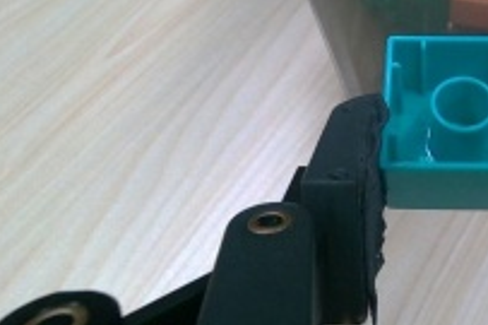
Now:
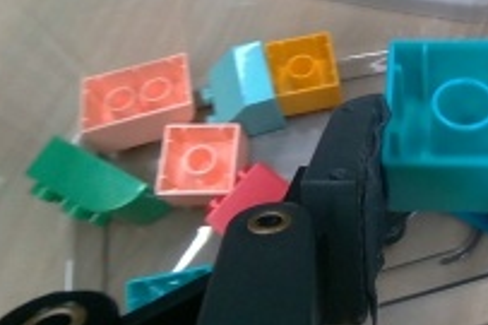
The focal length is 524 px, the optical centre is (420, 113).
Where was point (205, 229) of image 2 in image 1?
hidden
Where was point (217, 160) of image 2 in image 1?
out of view
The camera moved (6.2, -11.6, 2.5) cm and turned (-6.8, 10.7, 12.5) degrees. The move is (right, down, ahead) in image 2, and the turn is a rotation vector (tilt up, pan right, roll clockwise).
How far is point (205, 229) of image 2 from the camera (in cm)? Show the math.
Match in image 1: hidden, so can't triangulate
Depth ≈ 23.7 cm
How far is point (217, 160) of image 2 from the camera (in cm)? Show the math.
Match in image 1: out of view, so can't triangulate
Depth ≈ 22.3 cm
